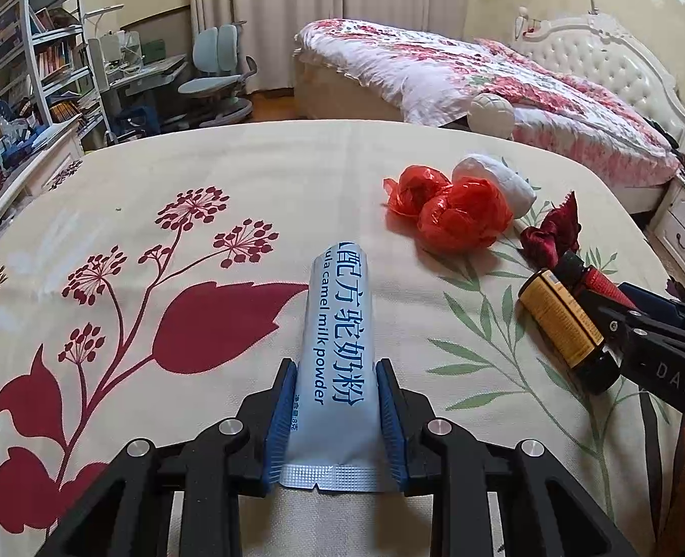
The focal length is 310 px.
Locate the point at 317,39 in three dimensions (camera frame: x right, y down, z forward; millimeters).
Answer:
(-115, -1199, 1225)

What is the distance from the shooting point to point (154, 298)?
0.148 metres

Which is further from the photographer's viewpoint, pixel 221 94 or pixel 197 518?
pixel 221 94

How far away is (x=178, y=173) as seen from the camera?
242mm

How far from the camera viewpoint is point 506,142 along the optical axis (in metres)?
0.309

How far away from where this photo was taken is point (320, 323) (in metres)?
0.116

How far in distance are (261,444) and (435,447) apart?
0.045 m

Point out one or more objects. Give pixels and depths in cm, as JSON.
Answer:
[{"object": "milk powder sachet", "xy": [336, 350], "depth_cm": 10.6}]

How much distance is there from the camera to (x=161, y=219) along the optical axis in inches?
7.69

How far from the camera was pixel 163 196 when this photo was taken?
216mm

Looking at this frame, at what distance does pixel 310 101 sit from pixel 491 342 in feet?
6.296

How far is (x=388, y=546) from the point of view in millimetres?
78

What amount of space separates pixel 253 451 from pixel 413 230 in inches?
6.05

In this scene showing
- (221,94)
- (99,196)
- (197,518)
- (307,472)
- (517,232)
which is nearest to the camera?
(197,518)

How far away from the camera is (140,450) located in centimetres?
5.8

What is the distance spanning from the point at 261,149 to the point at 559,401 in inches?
11.49

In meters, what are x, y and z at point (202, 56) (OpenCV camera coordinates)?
(-1.014, -1.646, 1.696)

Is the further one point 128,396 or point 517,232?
point 517,232
